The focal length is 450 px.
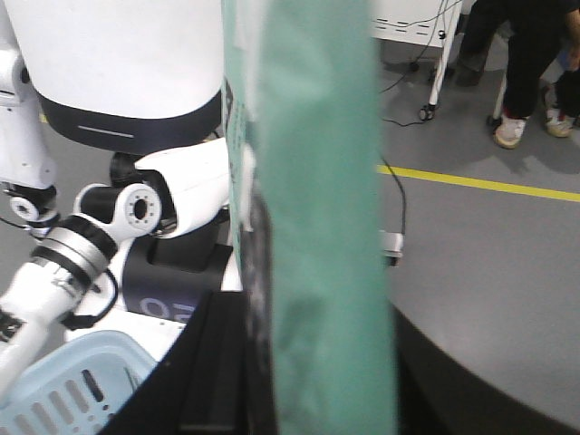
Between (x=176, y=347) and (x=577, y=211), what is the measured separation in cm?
206.5

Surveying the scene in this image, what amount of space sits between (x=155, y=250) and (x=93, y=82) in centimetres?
47.0

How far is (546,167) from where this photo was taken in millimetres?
2011

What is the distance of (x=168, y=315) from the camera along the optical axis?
0.939 metres

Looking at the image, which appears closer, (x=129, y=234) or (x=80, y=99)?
(x=129, y=234)

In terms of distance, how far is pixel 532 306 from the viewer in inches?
56.71

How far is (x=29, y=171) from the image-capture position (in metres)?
0.780

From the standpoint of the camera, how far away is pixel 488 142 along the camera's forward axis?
2137mm

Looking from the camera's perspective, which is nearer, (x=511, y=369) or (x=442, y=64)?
(x=511, y=369)

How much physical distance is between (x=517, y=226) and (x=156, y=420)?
186.8cm

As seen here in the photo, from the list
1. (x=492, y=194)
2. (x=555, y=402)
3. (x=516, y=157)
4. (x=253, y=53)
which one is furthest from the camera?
(x=516, y=157)

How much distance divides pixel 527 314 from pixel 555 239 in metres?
0.401

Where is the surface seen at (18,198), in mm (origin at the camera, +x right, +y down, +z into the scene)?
(-489, -8, 815)

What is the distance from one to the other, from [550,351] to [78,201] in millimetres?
1382

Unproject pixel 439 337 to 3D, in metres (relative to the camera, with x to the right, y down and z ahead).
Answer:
(0.453, 0.408, 1.362)

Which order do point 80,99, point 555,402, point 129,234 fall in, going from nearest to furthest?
point 129,234 < point 80,99 < point 555,402

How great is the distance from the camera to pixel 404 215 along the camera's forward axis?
5.672ft

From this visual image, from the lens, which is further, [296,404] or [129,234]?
[129,234]

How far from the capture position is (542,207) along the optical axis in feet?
5.898

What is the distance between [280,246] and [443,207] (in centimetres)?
182.4

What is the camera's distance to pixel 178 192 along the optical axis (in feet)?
1.562

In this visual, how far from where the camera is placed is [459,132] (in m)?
2.191

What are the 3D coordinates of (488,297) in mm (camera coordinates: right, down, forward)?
(648, 308, 1462)
